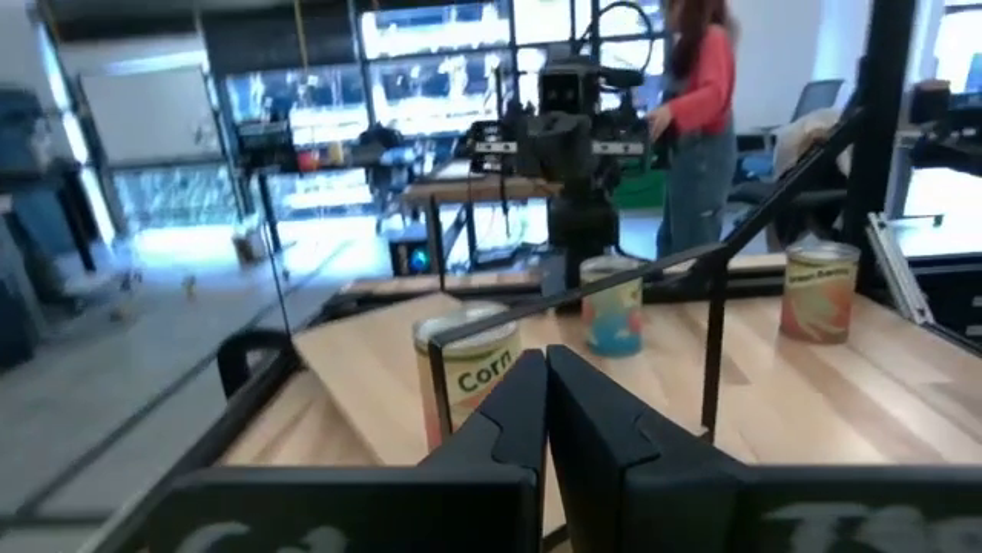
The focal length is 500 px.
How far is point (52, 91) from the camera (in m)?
3.71
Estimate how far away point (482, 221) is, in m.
3.29
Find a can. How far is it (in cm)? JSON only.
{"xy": [823, 263], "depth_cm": 51.5}
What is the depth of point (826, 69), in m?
3.75
